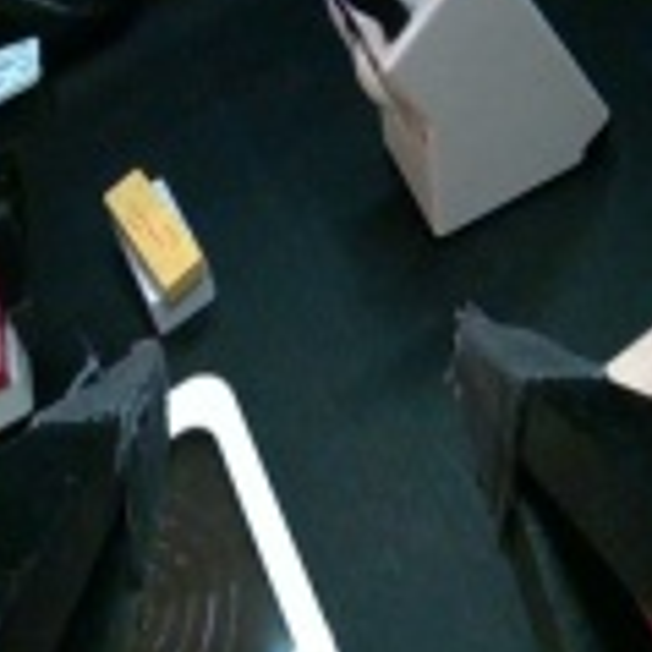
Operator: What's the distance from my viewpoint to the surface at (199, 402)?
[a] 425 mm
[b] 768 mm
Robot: [a]
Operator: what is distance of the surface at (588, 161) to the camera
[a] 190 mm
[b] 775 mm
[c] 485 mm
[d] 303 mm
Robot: [c]
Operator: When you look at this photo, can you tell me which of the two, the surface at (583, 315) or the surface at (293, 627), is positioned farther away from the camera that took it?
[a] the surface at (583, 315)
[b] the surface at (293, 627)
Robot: [a]
